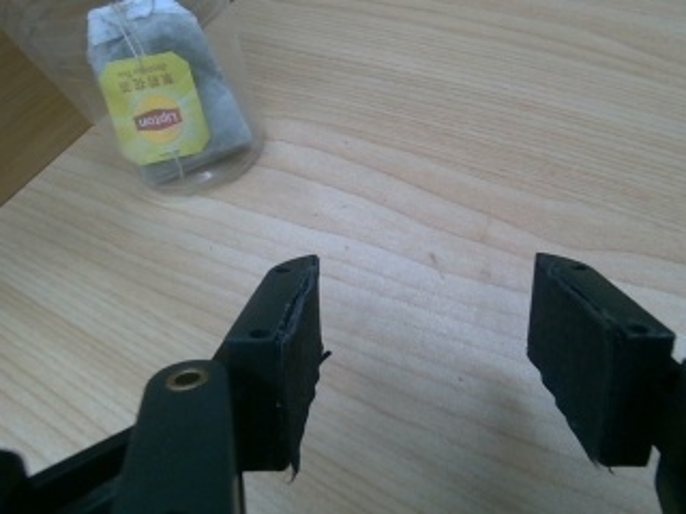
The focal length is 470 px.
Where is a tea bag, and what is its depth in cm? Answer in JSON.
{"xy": [181, 127], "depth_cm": 15.5}
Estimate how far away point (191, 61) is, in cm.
15.2
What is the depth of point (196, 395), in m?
0.061
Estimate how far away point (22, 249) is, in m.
0.155
